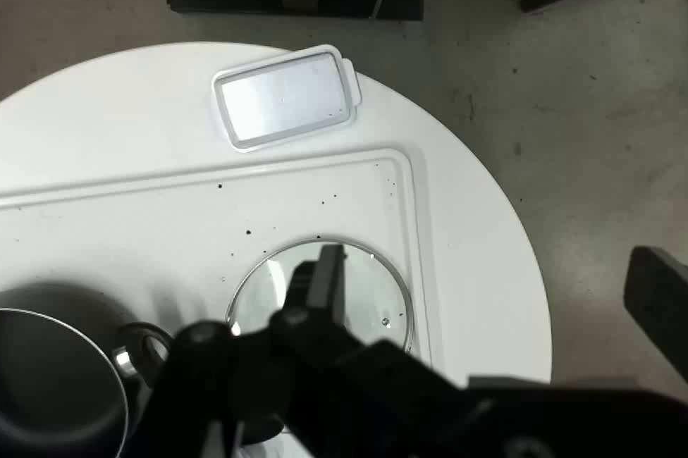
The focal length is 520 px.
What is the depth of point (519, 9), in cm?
141.2
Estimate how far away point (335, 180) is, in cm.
66.5
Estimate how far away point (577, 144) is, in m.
1.50
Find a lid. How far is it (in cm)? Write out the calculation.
Position in the image: (287, 96)
Edge pixels: (220, 115), (356, 77)
Span in the image = √((356 - 220)² + (115 - 77)²) = 141 px
Real span ≈ 17.0 cm
Depth = focal length · real span / span in the image = 520 · 17.0 / 141 = 62.7 cm
